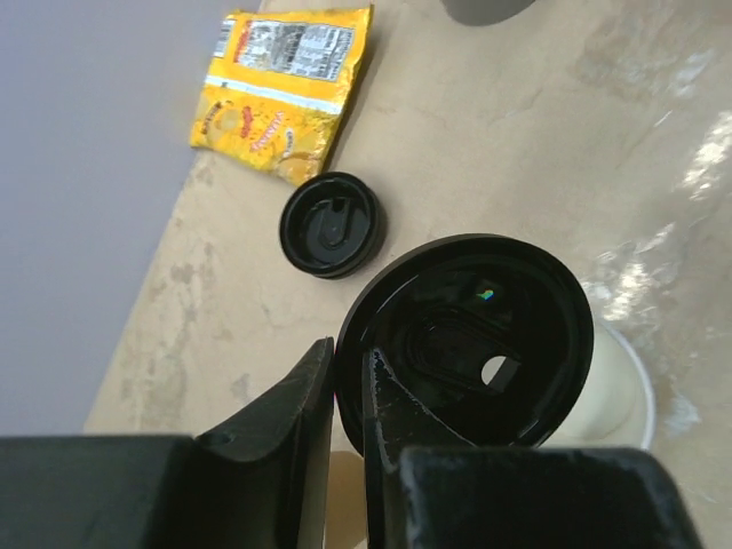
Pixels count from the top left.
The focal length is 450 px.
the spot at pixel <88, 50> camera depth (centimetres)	44.5
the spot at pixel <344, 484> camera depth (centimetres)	30.2
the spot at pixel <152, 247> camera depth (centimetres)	58.2
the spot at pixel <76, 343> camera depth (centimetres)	56.9
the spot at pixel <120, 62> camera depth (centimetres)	46.8
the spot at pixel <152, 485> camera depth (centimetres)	3.2
